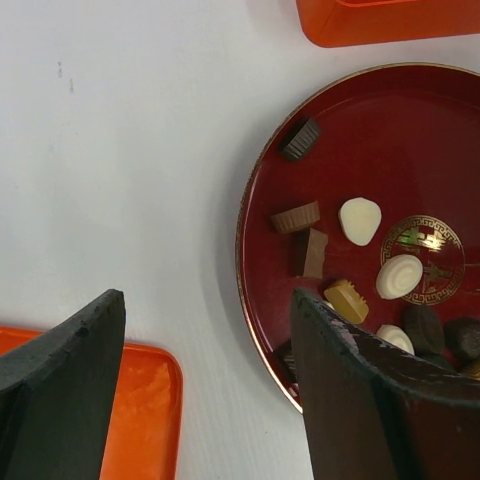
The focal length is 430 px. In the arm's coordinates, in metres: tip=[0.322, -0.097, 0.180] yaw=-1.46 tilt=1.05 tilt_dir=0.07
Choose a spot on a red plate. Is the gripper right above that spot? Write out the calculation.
Red plate: at (439, 145)
Where the gripper would land: (190, 306)
Error right in the picture ≈ 0.202 m
Error up in the picture ≈ 0.127 m
Picture right, in the arm's axes = (cos(yaw), sin(yaw)) = (cos(-1.46), sin(-1.46)) = (0.111, -0.994)
Picture up, in the arm's axes = (-sin(yaw), cos(yaw)) = (0.994, 0.111)
Move = error right × picture right + error up × picture up = 0.202 × (0.111, -0.994) + 0.127 × (0.994, 0.111) = (0.149, -0.187) m
New position = tip + move = (0.322, -0.097) + (0.149, -0.187) = (0.471, -0.284) m
Length of the move = √(0.149² + (-0.187)²) = 0.239 m
Lined up (within 0.02 m)? 0.239 ≥ 0.02, so no
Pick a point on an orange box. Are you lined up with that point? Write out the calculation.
Orange box: at (356, 22)
Where the gripper would land: (190, 306)
Error right in the picture ≈ 0.125 m
Error up in the picture ≈ 0.211 m
Picture right, in the arm's axes = (cos(yaw), sin(yaw)) = (cos(-1.46), sin(-1.46)) = (0.111, -0.994)
Picture up, in the arm's axes = (-sin(yaw), cos(yaw)) = (0.994, 0.111)
Move = error right × picture right + error up × picture up = 0.125 × (0.111, -0.994) + 0.211 × (0.994, 0.111) = (0.224, -0.101) m
New position = tip + move = (0.322, -0.097) + (0.224, -0.101) = (0.546, -0.198) m
Length of the move = √(0.224² + (-0.101)²) = 0.246 m
Lined up (within 0.02 m)? 0.246 ≥ 0.02, so no
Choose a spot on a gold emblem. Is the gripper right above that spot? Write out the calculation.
Gold emblem: at (421, 237)
Where the gripper would land: (190, 306)
Error right in the picture ≈ 0.180 m
Error up in the picture ≈ 0.051 m
Picture right, in the arm's axes = (cos(yaw), sin(yaw)) = (cos(-1.46), sin(-1.46)) = (0.111, -0.994)
Picture up, in the arm's axes = (-sin(yaw), cos(yaw)) = (0.994, 0.111)
Move = error right × picture right + error up × picture up = 0.180 × (0.111, -0.994) + 0.051 × (0.994, 0.111) = (0.071, -0.173) m
New position = tip + move = (0.322, -0.097) + (0.071, -0.173) = (0.393, -0.270) m
Length of the move = √(0.071² + (-0.173)²) = 0.187 m
Lined up (within 0.02 m)? 0.187 ≥ 0.02, so no
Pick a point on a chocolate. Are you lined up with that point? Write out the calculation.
Chocolate: at (424, 329)
Where the gripper would land: (190, 306)
Error right in the picture ≈ 0.168 m
Error up in the picture ≈ -0.019 m
Picture right, in the arm's axes = (cos(yaw), sin(yaw)) = (cos(-1.46), sin(-1.46)) = (0.111, -0.994)
Picture up, in the arm's axes = (-sin(yaw), cos(yaw)) = (0.994, 0.111)
Move = error right × picture right + error up × picture up = 0.168 × (0.111, -0.994) + (-0.019) × (0.994, 0.111) = (0.000, -0.169) m
New position = tip + move = (0.322, -0.097) + (0.000, -0.169) = (0.322, -0.266) m
Length of the move = √(0.000² + (-0.169)²) = 0.169 m
Lined up (within 0.02 m)? 0.169 ≥ 0.02, so no
